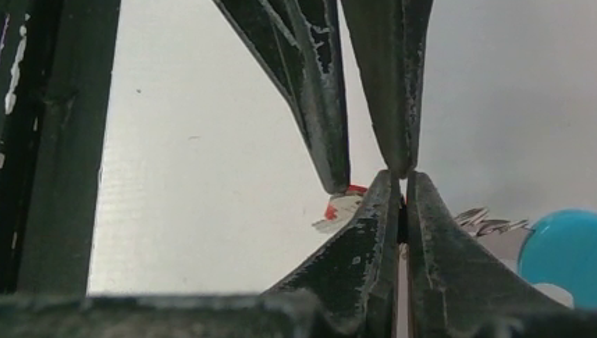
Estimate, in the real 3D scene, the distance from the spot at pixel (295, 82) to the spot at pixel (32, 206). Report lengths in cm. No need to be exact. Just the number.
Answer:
19
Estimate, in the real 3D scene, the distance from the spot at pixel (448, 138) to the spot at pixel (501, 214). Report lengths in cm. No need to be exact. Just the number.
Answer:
5
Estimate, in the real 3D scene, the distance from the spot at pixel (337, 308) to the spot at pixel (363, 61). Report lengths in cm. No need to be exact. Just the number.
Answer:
10
